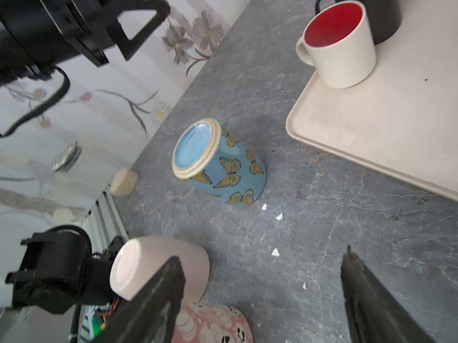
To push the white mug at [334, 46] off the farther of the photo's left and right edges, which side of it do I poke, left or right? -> right
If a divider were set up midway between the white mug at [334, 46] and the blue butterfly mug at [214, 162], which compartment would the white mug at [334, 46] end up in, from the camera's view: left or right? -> right
